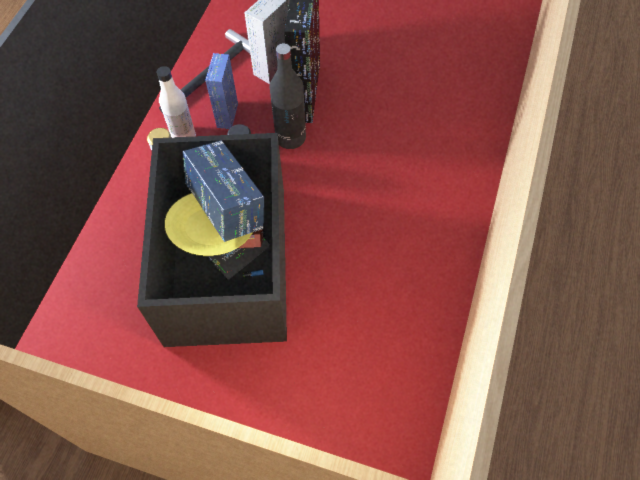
(1) Estimate, in the real 3D scene, the distance from the box at (223, 190) to the bottle at (287, 101).
A: 0.32 m B: 0.19 m C: 0.11 m D: 0.06 m
Solution: A
(2) In three-dimensional space, how far apart are the spot at (190, 87) and the spot at (237, 324)?
A: 0.71 m B: 1.14 m C: 0.44 m D: 0.27 m
Solution: A
(3) Does the box at (223, 190) sit beyond the 2 m mark from the camera?
A: No B: Yes
Solution: A
